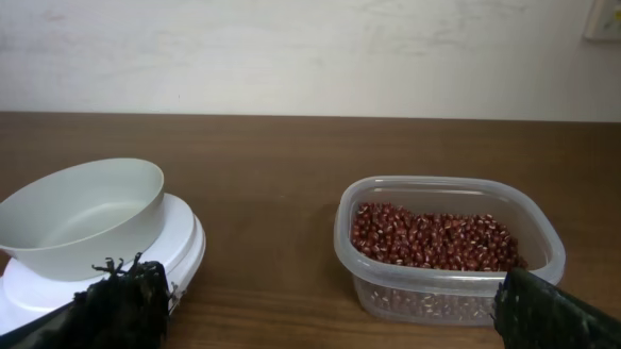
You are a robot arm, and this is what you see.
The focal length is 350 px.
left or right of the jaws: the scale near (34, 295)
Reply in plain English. It's left for the scale near (34, 295).
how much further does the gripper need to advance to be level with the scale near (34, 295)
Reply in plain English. About 12 cm along the axis.
